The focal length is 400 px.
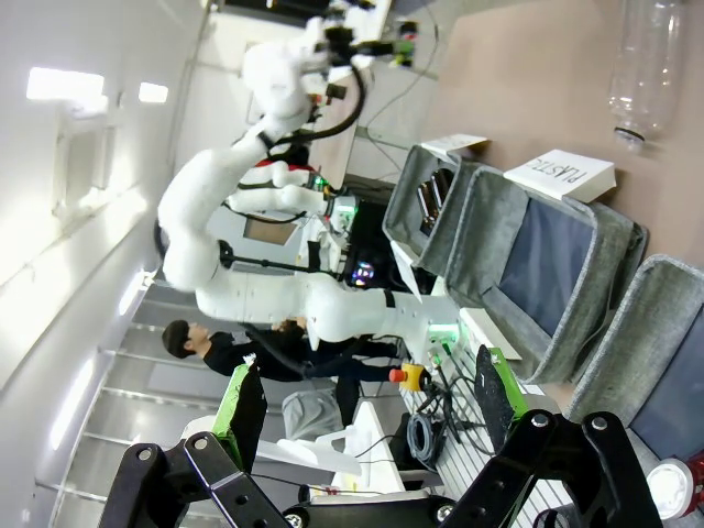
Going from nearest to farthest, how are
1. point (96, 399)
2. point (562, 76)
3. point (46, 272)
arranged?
point (562, 76) → point (46, 272) → point (96, 399)

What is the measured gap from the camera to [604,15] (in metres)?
0.427

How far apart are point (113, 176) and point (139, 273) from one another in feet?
5.252

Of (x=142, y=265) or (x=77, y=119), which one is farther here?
(x=142, y=265)

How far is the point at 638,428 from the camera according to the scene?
340mm

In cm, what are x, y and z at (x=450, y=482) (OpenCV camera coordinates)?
(24.8, 53.0, 89.4)

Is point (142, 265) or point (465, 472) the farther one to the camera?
point (142, 265)

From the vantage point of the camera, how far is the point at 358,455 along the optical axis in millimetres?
1103

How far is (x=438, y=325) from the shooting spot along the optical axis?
95.0 cm

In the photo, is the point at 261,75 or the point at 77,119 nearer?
the point at 261,75

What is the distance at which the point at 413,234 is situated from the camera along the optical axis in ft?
3.088

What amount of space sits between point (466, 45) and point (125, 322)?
13.453ft

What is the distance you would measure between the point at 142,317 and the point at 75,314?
56.95 inches

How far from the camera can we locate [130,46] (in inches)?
103.98

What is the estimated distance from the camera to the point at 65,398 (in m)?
2.357

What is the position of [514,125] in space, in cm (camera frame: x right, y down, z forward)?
(29.5, -26.4, 65.7)

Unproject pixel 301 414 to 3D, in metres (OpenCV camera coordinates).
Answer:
(-0.363, 1.037, 2.784)

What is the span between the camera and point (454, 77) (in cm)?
90.0

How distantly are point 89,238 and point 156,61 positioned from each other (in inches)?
80.73

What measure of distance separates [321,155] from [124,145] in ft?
6.729

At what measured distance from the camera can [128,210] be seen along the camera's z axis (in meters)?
3.527

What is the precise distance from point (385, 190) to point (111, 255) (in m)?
2.638

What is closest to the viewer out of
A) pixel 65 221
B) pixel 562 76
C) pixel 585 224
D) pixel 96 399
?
pixel 585 224
